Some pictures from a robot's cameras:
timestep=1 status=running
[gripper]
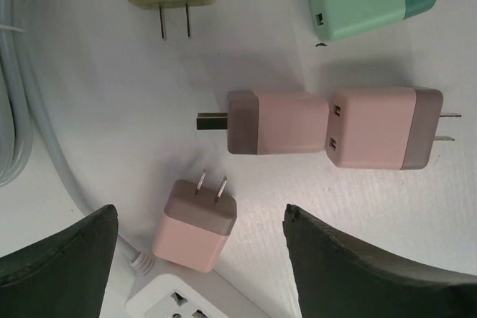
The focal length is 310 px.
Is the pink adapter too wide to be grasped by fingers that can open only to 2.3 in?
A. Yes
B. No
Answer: B
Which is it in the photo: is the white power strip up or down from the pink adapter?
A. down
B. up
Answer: A
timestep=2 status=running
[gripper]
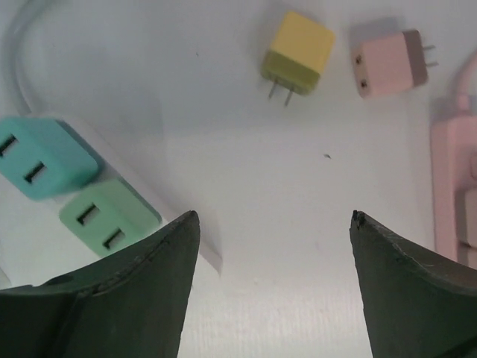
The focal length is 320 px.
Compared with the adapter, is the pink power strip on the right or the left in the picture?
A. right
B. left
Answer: A
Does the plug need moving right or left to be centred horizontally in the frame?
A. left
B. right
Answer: B
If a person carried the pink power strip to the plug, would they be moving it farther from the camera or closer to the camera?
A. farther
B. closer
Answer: B
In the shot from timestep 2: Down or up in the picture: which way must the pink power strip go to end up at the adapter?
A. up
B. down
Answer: A
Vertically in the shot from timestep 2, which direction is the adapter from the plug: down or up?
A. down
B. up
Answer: B
